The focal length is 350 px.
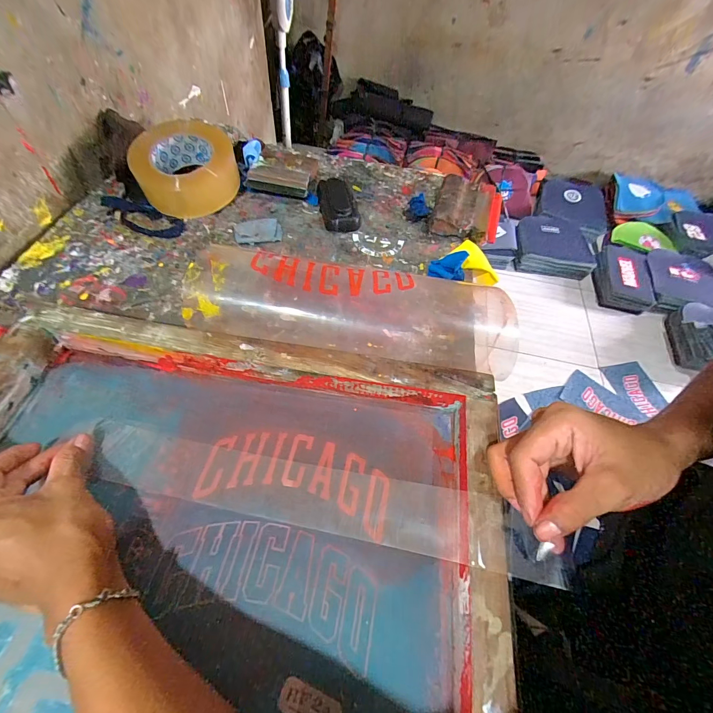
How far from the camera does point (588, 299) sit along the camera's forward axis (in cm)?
148.9

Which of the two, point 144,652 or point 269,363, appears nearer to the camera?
point 144,652

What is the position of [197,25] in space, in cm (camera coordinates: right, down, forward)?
(-30.6, -63.6, 66.4)

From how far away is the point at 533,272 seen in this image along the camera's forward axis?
152.5cm

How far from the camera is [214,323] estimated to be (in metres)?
0.342

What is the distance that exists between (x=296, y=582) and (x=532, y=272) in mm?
1601

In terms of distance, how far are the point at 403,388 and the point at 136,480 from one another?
0.806 feet

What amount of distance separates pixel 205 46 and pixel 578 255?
1.608 m

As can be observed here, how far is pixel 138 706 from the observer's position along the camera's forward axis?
0.169 meters

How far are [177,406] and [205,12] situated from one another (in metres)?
0.806

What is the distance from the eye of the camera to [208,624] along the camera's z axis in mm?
245

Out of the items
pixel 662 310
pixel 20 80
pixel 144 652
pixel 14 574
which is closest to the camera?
pixel 144 652

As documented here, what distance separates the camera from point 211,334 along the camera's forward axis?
1.113 ft

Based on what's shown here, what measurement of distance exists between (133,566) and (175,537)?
32mm

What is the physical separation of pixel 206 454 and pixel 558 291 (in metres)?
1.603

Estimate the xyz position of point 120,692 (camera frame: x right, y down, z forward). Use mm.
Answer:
(-119, 169, 174)

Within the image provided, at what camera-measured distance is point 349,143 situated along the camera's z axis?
5.201 ft

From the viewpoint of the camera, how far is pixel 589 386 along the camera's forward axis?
1.222 metres

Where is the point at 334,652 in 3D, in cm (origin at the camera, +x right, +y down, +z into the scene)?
(-1.5, 20.6, 24.0)

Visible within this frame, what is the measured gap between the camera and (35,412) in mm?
319

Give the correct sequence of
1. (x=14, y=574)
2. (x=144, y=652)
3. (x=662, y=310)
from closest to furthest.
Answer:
(x=144, y=652) → (x=14, y=574) → (x=662, y=310)

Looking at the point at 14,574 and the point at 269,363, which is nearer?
the point at 14,574
